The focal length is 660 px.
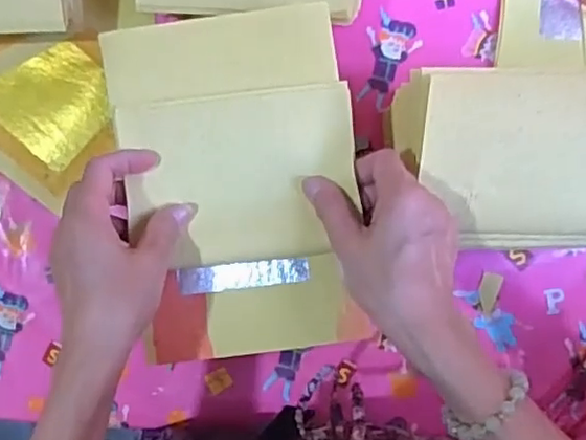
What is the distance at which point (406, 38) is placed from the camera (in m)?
0.564

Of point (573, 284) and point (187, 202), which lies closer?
point (187, 202)

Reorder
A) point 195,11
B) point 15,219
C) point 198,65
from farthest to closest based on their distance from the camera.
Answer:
point 15,219 → point 195,11 → point 198,65

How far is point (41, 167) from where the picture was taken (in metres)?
0.543

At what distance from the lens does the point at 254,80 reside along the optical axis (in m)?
0.447

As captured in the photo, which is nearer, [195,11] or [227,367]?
[195,11]

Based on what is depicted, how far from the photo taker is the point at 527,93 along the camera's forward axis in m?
0.446

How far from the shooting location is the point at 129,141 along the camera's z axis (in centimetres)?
44.7

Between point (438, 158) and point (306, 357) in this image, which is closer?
point (438, 158)

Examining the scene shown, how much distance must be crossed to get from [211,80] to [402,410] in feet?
1.076

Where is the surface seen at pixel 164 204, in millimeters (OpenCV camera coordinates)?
(-88, -10, 449)

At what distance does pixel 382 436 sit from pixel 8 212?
1.151 feet

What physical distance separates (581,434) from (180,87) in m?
0.448

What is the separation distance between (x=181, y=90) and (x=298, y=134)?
85 millimetres

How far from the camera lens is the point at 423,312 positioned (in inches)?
14.93

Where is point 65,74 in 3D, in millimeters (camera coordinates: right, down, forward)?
(-190, -121, 544)

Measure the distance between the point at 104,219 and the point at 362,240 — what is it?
0.158 meters

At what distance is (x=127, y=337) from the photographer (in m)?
0.375

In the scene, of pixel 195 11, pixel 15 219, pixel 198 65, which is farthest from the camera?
pixel 15 219

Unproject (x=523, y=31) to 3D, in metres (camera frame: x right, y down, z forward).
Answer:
(0.192, -0.157, 0.564)

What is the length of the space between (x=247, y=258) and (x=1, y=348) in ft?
0.848

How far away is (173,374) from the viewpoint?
0.566 meters

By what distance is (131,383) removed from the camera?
56.4 cm
